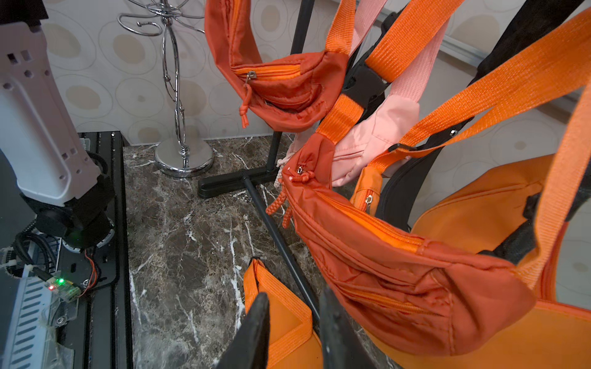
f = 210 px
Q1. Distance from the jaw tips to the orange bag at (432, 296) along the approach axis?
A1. The orange bag at (432, 296) is 4.1 centimetres ahead.

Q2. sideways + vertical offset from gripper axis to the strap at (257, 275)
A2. You'd move 7.5 centimetres left and 24.5 centimetres down.

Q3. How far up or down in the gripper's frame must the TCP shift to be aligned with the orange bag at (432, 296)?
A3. You'd move 5.2 centimetres down.

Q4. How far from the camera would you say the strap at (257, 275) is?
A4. Close to 40.5 centimetres.

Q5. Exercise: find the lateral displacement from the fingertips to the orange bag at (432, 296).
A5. Close to 10.2 centimetres right.

